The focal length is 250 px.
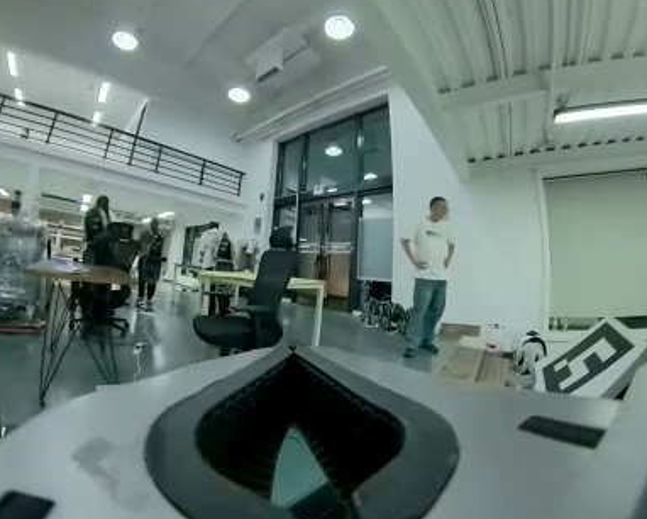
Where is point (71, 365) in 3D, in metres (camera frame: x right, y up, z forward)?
(-1.753, -0.847, 1.289)

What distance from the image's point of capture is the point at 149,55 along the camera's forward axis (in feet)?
12.384

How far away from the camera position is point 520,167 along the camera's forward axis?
3.146 m

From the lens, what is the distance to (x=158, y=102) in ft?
15.730

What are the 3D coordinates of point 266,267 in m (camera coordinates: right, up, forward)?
(-0.433, -0.064, 1.938)

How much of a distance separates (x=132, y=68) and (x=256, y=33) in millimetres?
3039

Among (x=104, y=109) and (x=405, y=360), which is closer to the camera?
(x=405, y=360)

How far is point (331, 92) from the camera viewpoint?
4.641m

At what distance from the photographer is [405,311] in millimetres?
3887

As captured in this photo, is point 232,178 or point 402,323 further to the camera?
point 232,178

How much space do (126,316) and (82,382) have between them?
1813 millimetres

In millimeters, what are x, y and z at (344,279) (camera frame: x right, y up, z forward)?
(429, -396, 5220)

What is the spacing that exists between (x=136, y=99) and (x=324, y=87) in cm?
501.8

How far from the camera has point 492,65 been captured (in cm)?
161.1

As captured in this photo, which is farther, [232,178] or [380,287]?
[232,178]

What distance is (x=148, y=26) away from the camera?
3.057 metres

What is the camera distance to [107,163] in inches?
145.16

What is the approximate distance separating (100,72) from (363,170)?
6.248 metres

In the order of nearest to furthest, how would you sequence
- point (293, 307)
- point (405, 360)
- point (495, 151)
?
point (405, 360) → point (495, 151) → point (293, 307)

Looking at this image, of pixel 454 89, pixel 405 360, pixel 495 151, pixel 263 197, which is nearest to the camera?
pixel 454 89

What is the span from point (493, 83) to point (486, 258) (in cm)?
245.2

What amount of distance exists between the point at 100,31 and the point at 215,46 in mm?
2610

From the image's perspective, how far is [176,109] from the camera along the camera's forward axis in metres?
5.179
